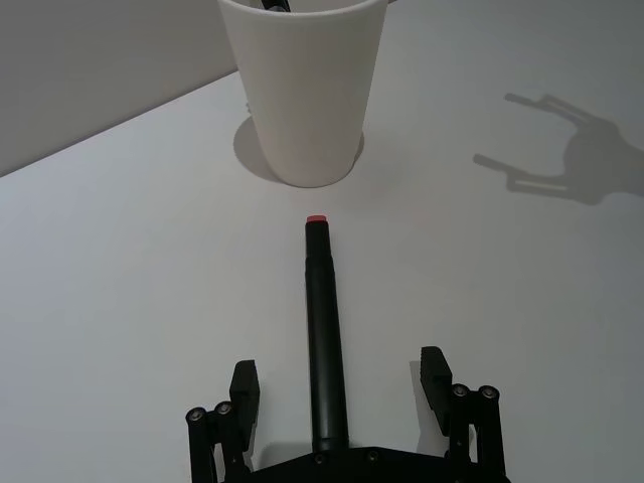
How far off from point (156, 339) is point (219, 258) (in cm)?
5.5

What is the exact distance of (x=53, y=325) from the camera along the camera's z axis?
0.199 meters

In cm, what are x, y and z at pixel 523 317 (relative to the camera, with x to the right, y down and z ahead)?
(10.6, 4.3, 20.8)

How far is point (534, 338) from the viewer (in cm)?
20.1

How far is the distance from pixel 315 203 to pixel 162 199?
9.7cm

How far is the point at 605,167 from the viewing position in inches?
10.89

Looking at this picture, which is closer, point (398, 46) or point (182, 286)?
point (182, 286)

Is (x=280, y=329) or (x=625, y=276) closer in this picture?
(x=280, y=329)

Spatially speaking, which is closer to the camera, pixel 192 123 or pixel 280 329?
pixel 280 329

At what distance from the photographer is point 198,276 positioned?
0.220m

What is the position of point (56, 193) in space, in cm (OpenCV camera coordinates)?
(-17.1, -2.7, 25.1)

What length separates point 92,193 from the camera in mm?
252

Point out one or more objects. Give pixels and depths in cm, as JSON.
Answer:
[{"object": "black pen", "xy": [325, 333], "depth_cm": 18.9}]

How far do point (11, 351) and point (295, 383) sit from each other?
0.139 metres

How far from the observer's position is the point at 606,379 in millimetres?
189

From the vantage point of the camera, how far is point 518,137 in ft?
0.969

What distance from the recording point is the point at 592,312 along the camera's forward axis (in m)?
0.210

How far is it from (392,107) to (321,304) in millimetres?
188
